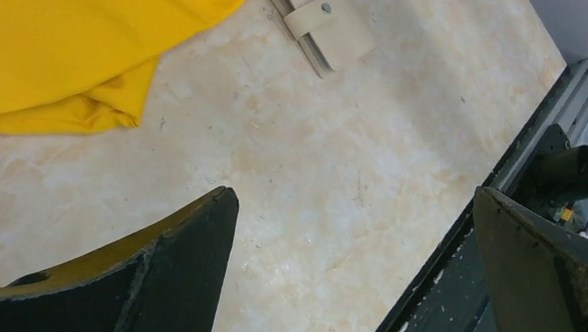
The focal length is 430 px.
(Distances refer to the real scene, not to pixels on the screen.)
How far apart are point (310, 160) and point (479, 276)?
21.7 centimetres

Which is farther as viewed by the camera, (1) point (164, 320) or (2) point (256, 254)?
(2) point (256, 254)

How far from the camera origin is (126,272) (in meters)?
0.09

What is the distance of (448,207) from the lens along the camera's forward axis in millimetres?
429

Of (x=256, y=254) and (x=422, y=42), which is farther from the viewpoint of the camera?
(x=422, y=42)

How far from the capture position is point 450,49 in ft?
1.61

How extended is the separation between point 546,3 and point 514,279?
2.420 ft

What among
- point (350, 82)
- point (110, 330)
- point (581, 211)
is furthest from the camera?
point (581, 211)

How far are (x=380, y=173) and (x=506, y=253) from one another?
0.29 metres

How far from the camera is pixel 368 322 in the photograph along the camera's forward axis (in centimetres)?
35.5

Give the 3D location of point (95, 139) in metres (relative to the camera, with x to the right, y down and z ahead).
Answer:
(-0.124, -0.017, 0.292)

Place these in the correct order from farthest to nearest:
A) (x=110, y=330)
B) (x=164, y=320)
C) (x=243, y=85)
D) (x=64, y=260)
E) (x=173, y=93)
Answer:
(x=243, y=85), (x=173, y=93), (x=64, y=260), (x=164, y=320), (x=110, y=330)

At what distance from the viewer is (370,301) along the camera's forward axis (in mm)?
361

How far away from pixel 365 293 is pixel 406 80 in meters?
0.22

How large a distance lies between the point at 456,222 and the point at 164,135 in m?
0.29

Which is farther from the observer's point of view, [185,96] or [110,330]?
[185,96]

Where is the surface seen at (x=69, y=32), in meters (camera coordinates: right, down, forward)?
(-0.120, -0.073, 0.249)

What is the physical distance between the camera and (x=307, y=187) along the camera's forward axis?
1.171 ft

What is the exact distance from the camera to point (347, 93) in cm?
40.0

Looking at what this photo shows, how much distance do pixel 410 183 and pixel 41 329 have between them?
14.88 inches

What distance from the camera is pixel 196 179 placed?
1.040 ft

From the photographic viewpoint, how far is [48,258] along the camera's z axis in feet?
0.88

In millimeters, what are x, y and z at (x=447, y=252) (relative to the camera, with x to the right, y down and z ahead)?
(151, 85, 416)
